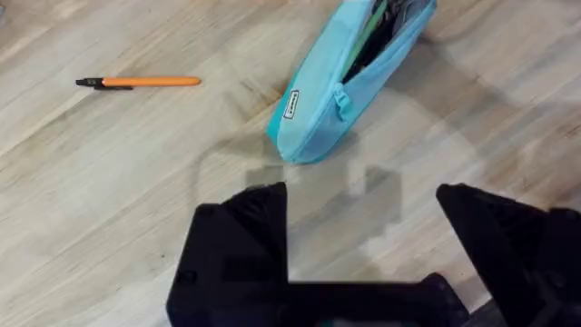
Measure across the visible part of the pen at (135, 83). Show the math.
Physical size ≈ 14.7 cm
Opposite edges: (76, 84), (200, 82)
Apparent size = √((200 - 76)² + (84 - 82)²) = 124 px
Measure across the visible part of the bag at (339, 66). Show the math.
Physical size ≈ 8.4 cm
Opposite edges: (312, 47), (377, 92)
Apparent size = √((377 - 312)² + (92 - 47)²) = 79 px
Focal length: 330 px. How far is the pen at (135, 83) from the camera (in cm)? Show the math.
Depth = focal length × physical size / apparent size = 330 × 14.7 / 124 = 39.1 cm
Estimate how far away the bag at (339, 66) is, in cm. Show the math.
Depth = focal length × physical size / apparent size = 330 × 8.4 / 79 = 35.1 cm
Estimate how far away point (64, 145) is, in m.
0.400
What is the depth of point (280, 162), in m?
0.408
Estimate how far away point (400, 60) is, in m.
0.335
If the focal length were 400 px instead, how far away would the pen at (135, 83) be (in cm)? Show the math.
Depth = focal length × physical size / apparent size = 400 × 14.7 / 124 = 47.4 cm
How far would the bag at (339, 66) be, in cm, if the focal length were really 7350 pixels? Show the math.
Depth = focal length × physical size / apparent size = 7350 × 8.4 / 79 = 781.5 cm
